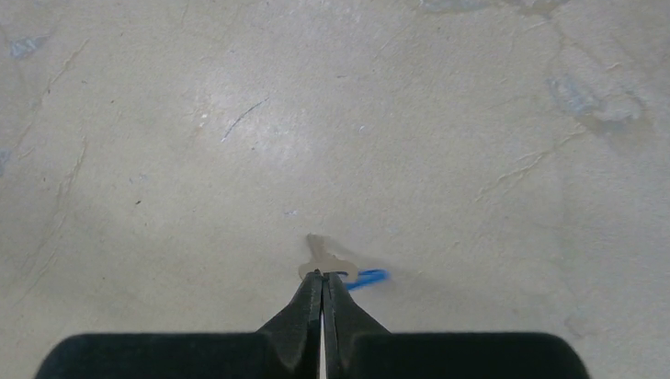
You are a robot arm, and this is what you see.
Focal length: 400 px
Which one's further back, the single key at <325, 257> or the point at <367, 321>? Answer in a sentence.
Of the two, the single key at <325, 257> and the point at <367, 321>, the farther is the single key at <325, 257>.
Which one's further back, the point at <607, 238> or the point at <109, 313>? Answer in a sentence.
Of the two, the point at <607, 238> and the point at <109, 313>, the farther is the point at <109, 313>.
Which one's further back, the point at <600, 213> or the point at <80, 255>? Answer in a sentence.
Of the two, the point at <600, 213> and the point at <80, 255>, the farther is the point at <80, 255>.
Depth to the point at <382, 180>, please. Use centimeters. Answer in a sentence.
The camera sees the point at <382, 180> at a depth of 21.2 centimetres.
